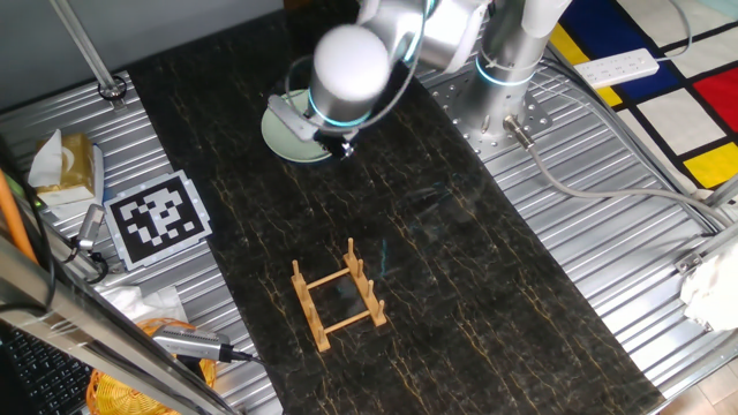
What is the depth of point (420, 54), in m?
0.74
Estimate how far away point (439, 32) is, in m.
0.71
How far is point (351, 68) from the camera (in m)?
0.63
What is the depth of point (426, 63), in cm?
75.4
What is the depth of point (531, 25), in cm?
93.4
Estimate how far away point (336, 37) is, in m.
0.63
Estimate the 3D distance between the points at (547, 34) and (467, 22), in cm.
33.8
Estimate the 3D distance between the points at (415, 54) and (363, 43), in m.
0.13
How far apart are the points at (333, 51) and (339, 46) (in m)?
0.009
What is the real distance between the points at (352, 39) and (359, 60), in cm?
2.7
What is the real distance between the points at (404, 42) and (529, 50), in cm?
40.0
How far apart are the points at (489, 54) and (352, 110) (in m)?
0.47
